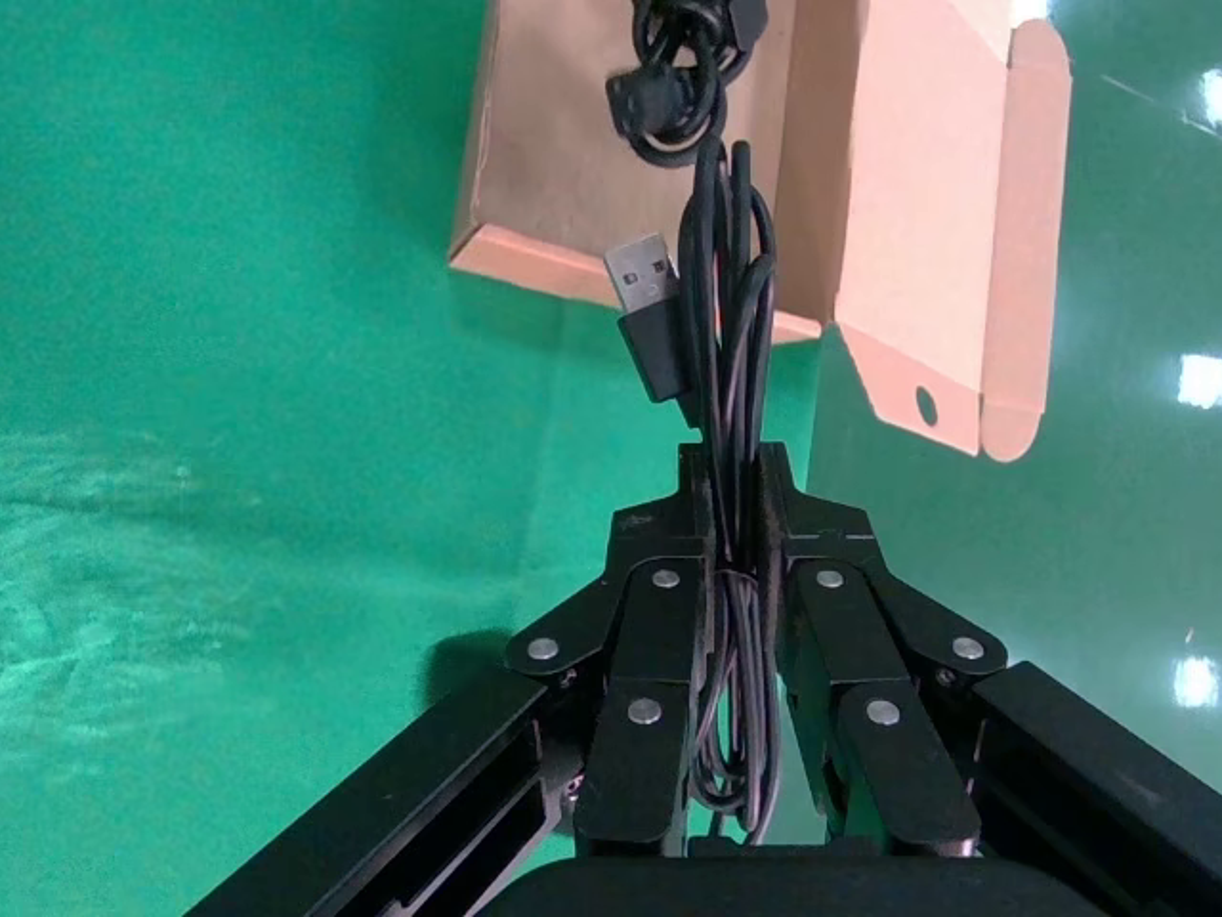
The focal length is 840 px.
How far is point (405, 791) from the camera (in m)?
0.078
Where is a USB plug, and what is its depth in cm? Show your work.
Pixel: (644, 308)
Endpoints: (635, 243), (671, 399)
Apparent span = √((671 − 635)² + (399 − 243)²) = 160 px
Real span ≈ 2.9 cm
Distance = focal length × real span ÷ apparent span = 840 × 2.9 ÷ 160 = 15.2 cm
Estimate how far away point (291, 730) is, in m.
0.344
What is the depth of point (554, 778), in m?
0.098
